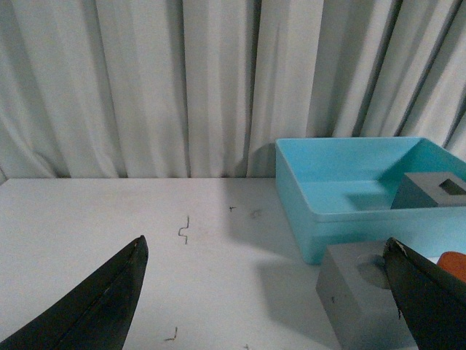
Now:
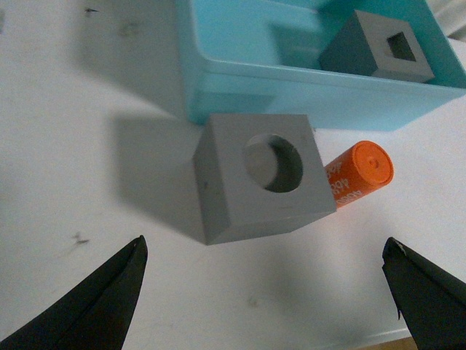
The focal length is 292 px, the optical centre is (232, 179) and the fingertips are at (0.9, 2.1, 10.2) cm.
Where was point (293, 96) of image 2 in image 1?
[379, 231]
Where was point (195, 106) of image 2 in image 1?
[311, 248]
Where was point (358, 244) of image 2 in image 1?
out of view
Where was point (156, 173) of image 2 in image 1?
[292, 301]
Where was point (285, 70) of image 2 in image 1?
[371, 213]
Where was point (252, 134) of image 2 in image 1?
[358, 254]
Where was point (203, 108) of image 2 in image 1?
[317, 248]
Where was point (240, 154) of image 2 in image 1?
[355, 269]
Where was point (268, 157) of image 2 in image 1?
[375, 271]
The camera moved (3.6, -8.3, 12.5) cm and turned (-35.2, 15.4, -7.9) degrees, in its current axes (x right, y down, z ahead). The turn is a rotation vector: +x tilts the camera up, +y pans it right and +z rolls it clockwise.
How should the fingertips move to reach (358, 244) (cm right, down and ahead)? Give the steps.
Match in image 1: out of view, so can't triangulate
Estimated depth ≈ 31.1 cm
Right of the camera = (x − centre x) × depth ÷ focal length = (358 − 232) × 31.1 ÷ 292 = 13.4 cm
Down from the camera = (y − centre y) × depth ÷ focal length = (244 − 179) × 31.1 ÷ 292 = 6.9 cm
From the fingertips = (right, down, depth) − fingertips = (13.4, 6.9, 31.1) − (0.9, 2.1, 10.2) = (12.5, 4.8, 20.9) cm
Is that point where the fingertips would close? no
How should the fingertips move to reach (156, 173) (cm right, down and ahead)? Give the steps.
Match in image 1: (292, 301)
Lens distortion: small
Corrected for the turn = (292, 301) rotated by (35.2, -15.4, 7.9) degrees = (205, 114)
Disparity in y = 114 − 173 = -59 px
Pixels from centre = 114 − 179 = -65 px
Depth = (focal length × move down − pixels from centre × move ahead) ÷ disparity = (292 × (-8.3) − (-65) × 12.5) ÷ (-59) = (-2423.6 − (-812.5)) ÷ (-59) = -1611.1 ÷ (-59) = 27.3 cm
Right of the camera = (x − centre x) × depth ÷ focal length = (156 − 232) × 27.3 ÷ 292 = -7.1 cm
Down from the camera = (y − centre y) × depth ÷ focal length = (173 − 179) × 27.3 ÷ 292 = -0.6 cm
From the fingertips = (right, down, depth) − fingertips = (-7.1, -0.6, 27.3) − (0.9, 2.1, 10.2) = (-8.0, -2.7, 17.1) cm
Is that point where the fingertips would close? no
